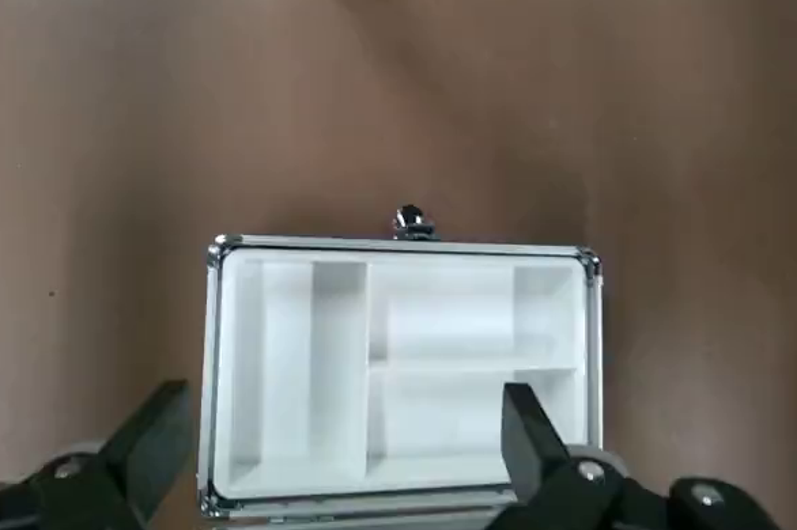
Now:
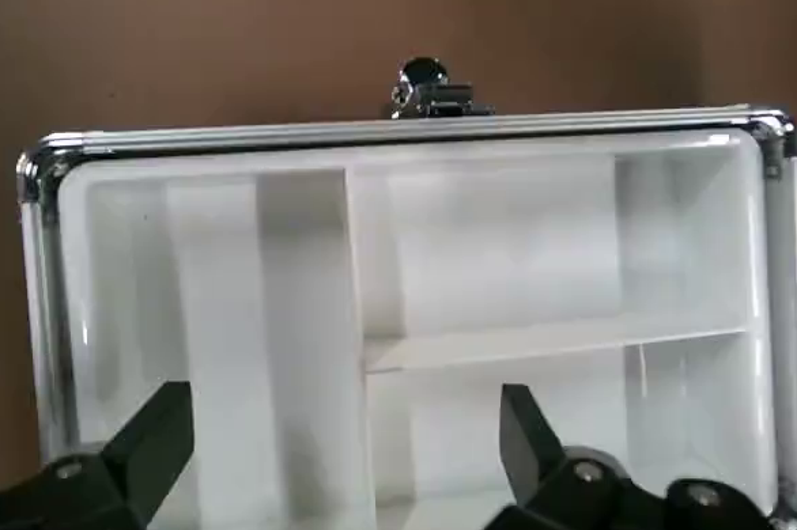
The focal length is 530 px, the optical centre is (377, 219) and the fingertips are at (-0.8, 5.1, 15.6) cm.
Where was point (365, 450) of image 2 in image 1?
[359, 423]
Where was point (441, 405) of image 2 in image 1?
[405, 401]
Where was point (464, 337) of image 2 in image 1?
[421, 361]
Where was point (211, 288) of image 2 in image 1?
[282, 320]
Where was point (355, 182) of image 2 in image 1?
[372, 271]
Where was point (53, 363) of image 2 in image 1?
[212, 358]
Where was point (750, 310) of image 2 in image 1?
[578, 356]
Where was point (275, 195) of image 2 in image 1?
[324, 271]
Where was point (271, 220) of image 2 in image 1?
[319, 285]
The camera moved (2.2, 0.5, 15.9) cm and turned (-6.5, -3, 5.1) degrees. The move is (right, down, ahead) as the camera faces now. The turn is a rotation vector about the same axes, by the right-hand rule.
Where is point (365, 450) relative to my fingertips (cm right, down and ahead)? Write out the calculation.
Match in image 1: (359, 423)
Lens distortion: small
Corrected for the turn = (359, 423) rotated by (6.5, 3, -5.1) degrees = (402, 356)
Shift in y = 356 - 450 = -94 px
Pixels from centre = 356 - 219 = 137 px
Depth = (focal length · move down - pixels from centre · move ahead) / shift = (530 · 0.5 - 137 · 15.9) / (-94) = (265 - 2178.3) / (-94) = -1913.3 / (-94) = 20.4 cm
Right of the camera = (x - centre x) · depth / focal length = (365 - 377) · 20.4 / 530 = -0.5 cm
Down from the camera = (y - centre y) · depth / focal length = (450 - 219) · 20.4 / 530 = 8.9 cm
Offset = (right, down, depth) - fingertips = (-0.5, 8.9, 20.4) - (-0.8, 5.1, 15.6) = (0.3, 3.8, 4.8) cm
Is that point where the fingertips would close? no
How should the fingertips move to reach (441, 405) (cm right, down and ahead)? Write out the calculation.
Match in image 1: (405, 401)
Lens distortion: small
Corrected for the turn = (405, 401) rotated by (6.5, 3, -5.1) degrees = (445, 333)
Shift in y = 333 - 405 = -72 px
Pixels from centre = 333 - 219 = 114 px
Depth = (focal length · move down - pixels from centre · move ahead) / shift = (530 · 0.5 - 114 · 15.9) / (-72) = (265 - 1812.6) / (-72) = -1547.6 / (-72) = 21.5 cm
Right of the camera = (x - centre x) · depth / focal length = (441 - 377) · 21.5 / 530 = 2.6 cm
Down from the camera = (y - centre y) · depth / focal length = (405 - 219) · 21.5 / 530 = 7.5 cm
Offset = (right, down, depth) - fingertips = (2.6, 7.5, 21.5) - (-0.8, 5.1, 15.6) = (3.4, 2.4, 5.9) cm
Is that point where the fingertips would close? no
